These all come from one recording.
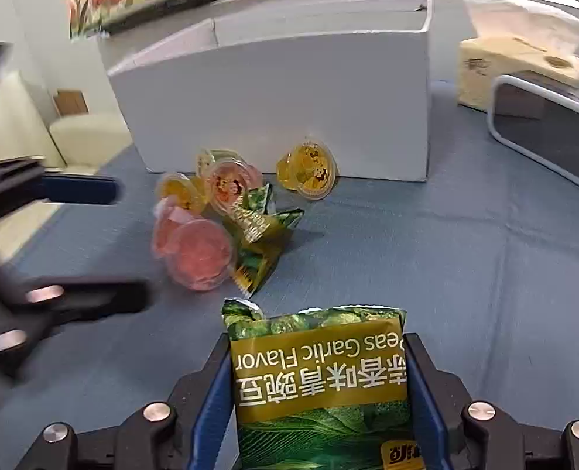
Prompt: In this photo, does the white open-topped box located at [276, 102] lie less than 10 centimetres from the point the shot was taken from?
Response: No

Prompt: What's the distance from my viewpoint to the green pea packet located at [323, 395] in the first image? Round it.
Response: Roughly 10 centimetres

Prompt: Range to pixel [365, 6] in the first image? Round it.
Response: Roughly 35 centimetres

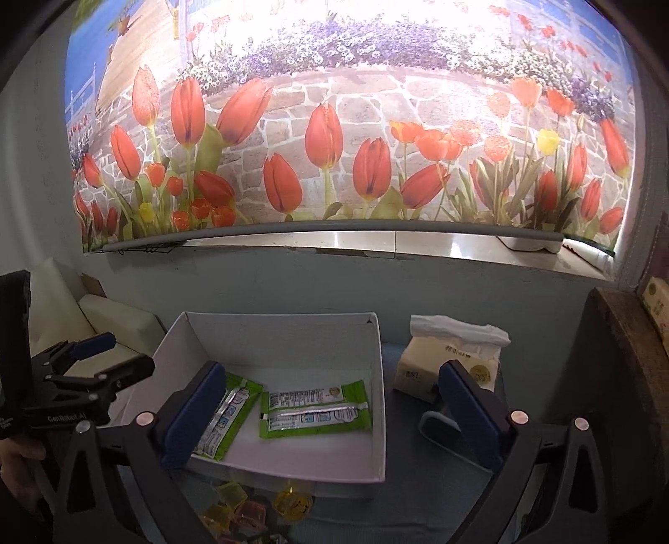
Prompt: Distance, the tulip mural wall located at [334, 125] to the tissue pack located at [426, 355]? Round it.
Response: Roughly 34 centimetres

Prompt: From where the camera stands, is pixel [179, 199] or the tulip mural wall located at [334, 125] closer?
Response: The tulip mural wall located at [334, 125]

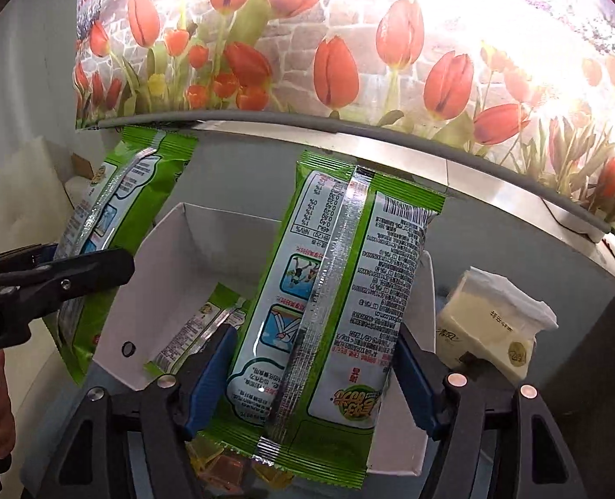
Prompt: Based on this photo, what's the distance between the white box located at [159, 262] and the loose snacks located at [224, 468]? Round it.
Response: Roughly 23 centimetres

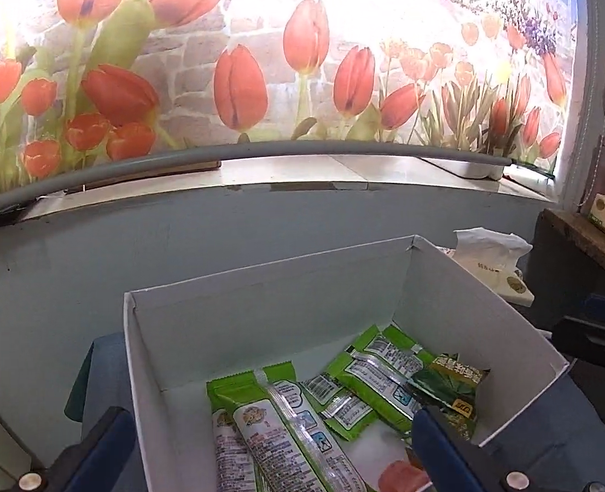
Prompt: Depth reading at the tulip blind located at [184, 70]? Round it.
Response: Roughly 31 centimetres

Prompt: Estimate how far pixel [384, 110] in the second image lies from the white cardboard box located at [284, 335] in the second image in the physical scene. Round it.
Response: Roughly 35 centimetres

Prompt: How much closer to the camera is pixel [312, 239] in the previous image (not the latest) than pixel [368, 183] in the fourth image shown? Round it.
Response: 37 centimetres

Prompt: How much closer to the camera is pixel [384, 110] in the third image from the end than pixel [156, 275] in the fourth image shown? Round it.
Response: 14 centimetres

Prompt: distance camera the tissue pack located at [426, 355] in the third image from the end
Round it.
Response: Roughly 31 centimetres

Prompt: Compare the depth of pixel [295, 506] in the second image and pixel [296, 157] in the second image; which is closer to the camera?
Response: Pixel [295, 506] in the second image

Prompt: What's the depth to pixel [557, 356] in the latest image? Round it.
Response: Roughly 20 centimetres

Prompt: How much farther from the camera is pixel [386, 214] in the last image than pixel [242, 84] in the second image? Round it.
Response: 22 centimetres

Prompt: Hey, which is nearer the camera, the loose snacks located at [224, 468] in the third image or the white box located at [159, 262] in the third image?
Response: The loose snacks

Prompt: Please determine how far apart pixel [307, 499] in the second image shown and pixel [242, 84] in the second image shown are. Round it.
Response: Roughly 57 centimetres

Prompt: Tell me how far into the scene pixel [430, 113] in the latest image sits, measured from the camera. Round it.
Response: Roughly 46 centimetres

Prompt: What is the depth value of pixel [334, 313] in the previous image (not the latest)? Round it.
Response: Roughly 10 centimetres

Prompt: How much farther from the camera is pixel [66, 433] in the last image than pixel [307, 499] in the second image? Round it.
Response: 29 centimetres

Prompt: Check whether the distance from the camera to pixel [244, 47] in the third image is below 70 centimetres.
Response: Yes

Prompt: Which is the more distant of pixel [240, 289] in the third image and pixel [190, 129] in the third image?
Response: Pixel [190, 129] in the third image

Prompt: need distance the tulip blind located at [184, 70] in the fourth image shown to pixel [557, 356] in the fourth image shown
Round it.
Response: Roughly 44 centimetres

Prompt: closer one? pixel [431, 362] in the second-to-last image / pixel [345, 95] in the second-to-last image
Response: Pixel [431, 362] in the second-to-last image

